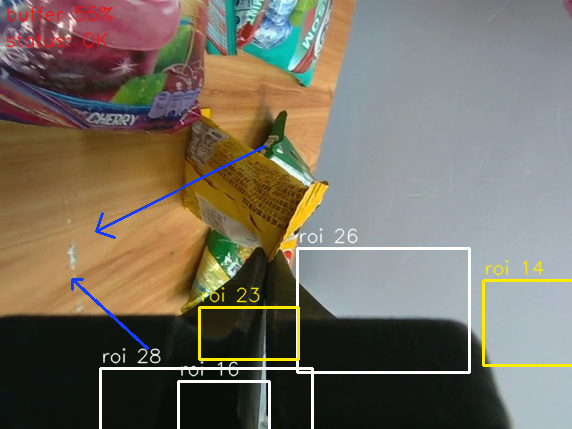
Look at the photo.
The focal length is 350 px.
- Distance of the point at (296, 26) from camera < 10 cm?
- no
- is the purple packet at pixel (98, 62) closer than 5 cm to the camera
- no
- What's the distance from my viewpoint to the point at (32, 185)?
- 13.7 cm
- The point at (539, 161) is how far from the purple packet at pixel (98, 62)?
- 40.8 cm
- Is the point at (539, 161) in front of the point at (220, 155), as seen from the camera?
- no
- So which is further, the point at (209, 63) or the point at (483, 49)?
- the point at (483, 49)
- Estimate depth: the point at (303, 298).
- 9.1 cm
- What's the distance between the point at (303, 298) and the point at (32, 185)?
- 11.9 cm
